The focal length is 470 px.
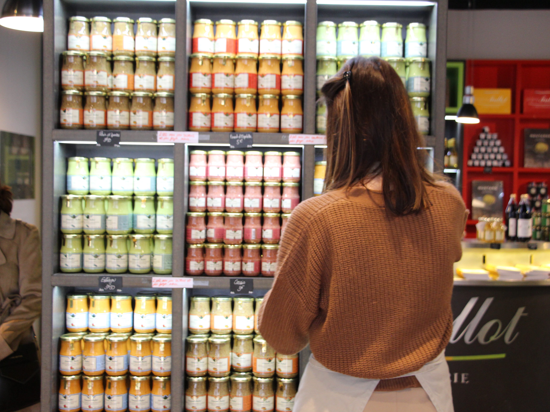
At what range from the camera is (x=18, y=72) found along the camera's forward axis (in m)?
4.09

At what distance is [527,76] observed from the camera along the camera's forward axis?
5.71 m

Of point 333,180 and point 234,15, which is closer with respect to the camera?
point 333,180

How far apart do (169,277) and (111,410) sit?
0.71 meters

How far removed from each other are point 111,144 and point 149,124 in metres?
0.20

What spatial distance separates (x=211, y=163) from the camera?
2296mm

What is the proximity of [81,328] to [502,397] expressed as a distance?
2545 mm

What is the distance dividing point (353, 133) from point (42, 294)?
1.91 metres

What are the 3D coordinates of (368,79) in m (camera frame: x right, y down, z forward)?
(0.19, -0.26, 0.96)

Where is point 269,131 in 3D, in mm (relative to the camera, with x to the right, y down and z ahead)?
(-27, -358, 2276)

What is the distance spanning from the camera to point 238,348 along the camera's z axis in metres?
2.29

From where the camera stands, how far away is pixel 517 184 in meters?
5.71

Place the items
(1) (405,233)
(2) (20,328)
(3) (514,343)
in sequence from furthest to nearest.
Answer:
(3) (514,343) > (2) (20,328) > (1) (405,233)

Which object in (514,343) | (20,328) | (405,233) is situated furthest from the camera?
(514,343)

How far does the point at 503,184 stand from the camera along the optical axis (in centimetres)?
579

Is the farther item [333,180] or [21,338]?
[21,338]

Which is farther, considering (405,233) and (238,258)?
(238,258)

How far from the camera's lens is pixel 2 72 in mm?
3806

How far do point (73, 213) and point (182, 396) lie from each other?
1024 mm

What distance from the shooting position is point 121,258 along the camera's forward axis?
229 centimetres

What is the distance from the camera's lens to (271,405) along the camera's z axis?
2270 mm

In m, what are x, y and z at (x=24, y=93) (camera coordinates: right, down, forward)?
(-2.20, -0.99, 4.18)

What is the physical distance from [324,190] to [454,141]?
5.30m
